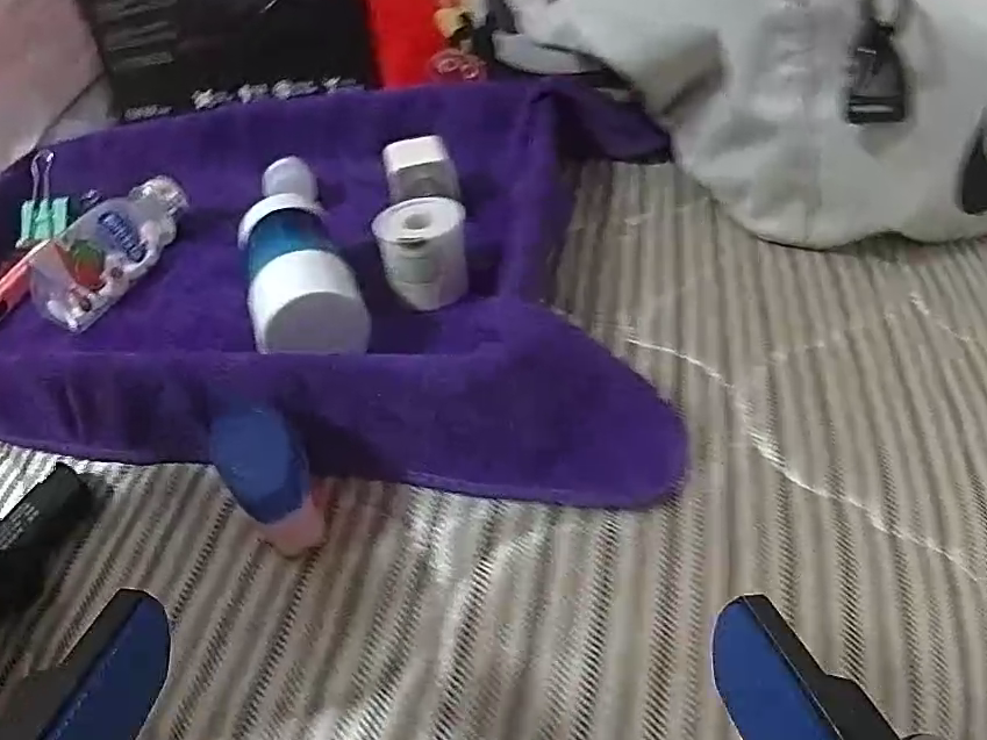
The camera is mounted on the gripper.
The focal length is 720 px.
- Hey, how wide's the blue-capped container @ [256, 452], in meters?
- Something like 0.020 meters.
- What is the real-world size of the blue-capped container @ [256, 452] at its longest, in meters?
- About 0.043 meters, I think.
